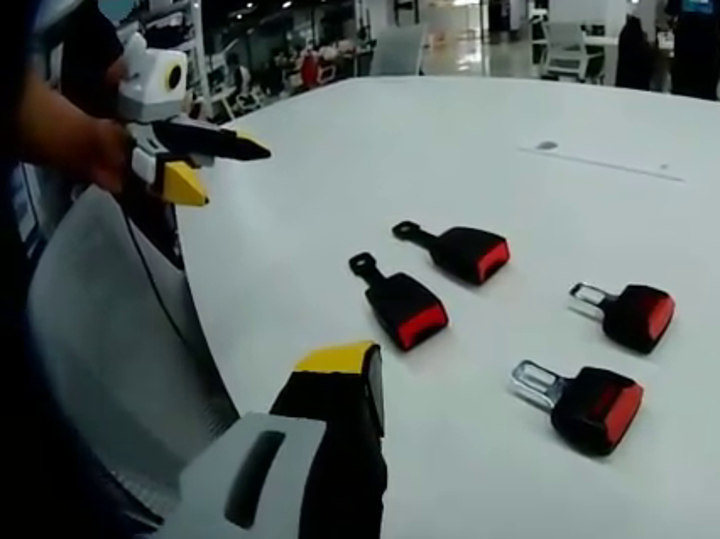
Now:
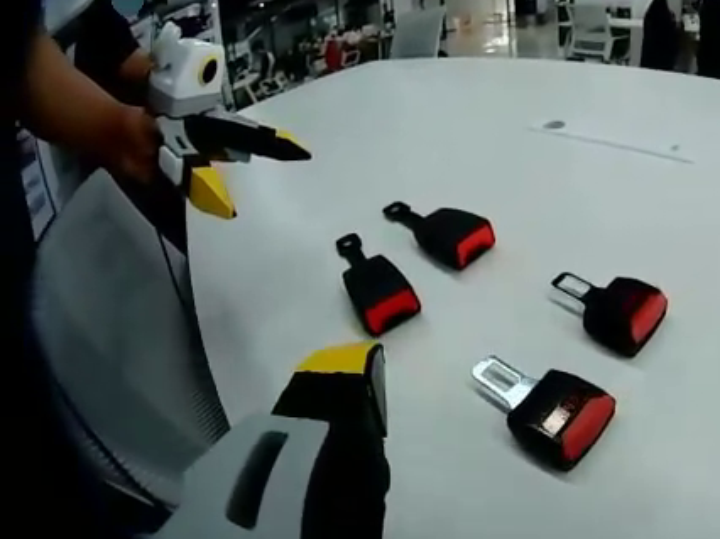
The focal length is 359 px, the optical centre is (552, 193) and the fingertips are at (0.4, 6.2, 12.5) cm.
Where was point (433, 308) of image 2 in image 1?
[458, 321]
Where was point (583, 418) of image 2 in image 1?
[620, 406]
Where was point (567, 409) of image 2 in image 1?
[605, 399]
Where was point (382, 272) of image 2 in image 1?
[408, 290]
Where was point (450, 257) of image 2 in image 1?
[470, 273]
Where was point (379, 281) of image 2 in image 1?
[406, 298]
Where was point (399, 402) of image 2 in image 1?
[435, 408]
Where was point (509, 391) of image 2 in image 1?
[547, 391]
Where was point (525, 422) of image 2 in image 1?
[568, 414]
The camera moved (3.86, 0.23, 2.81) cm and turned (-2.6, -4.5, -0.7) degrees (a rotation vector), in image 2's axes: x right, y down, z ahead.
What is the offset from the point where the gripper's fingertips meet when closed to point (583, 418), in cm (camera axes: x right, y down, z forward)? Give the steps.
Match in image 1: (620, 406)
Lens distortion: too large to triangulate
Depth by eye ≈ 16.3 cm
Right of the camera ≈ 1.7 cm
Down from the camera ≈ 12.0 cm
Offset = (right, down, depth) − fingertips = (1.7, 12.0, 16.3) − (0.4, 6.2, 12.5) = (1.3, 5.8, 3.8) cm
Between the fingers? no
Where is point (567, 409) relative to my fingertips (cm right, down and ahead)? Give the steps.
Match in image 1: (605, 399)
Lens distortion: too large to triangulate
Depth by eye ≈ 16.6 cm
Right of the camera ≈ 0.8 cm
Down from the camera ≈ 11.6 cm
Offset = (right, down, depth) − fingertips = (0.8, 11.6, 16.6) − (0.4, 6.2, 12.5) = (0.4, 5.4, 4.1) cm
Between the fingers? no
